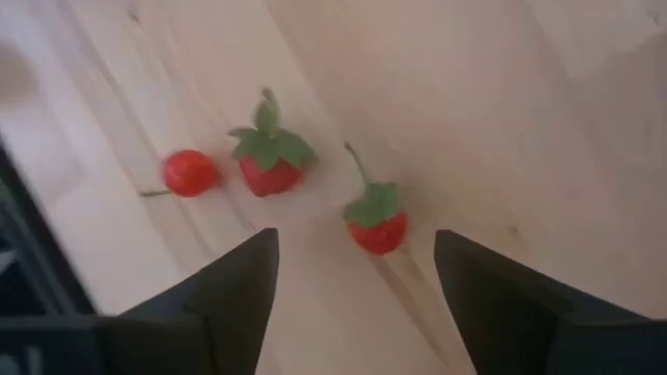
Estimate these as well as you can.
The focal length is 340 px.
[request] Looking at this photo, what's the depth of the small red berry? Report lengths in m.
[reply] Close to 0.163 m.
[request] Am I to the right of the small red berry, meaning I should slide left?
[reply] Yes
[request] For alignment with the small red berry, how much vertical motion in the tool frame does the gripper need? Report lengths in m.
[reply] 0.005 m up in the wrist view.
